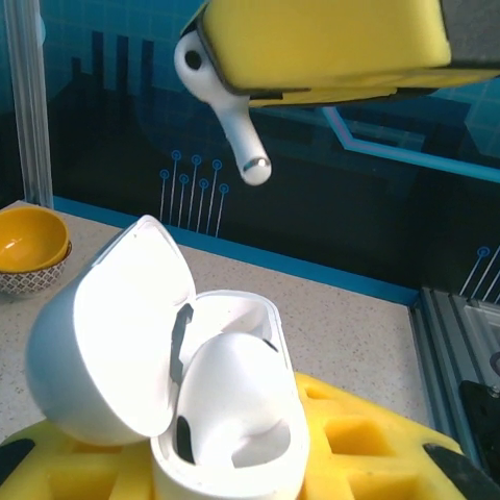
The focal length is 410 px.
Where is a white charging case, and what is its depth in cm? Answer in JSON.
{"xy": [101, 370], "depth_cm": 4.5}
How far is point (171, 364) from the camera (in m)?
0.062
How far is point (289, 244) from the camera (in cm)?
71.4
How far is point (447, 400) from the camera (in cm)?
47.8
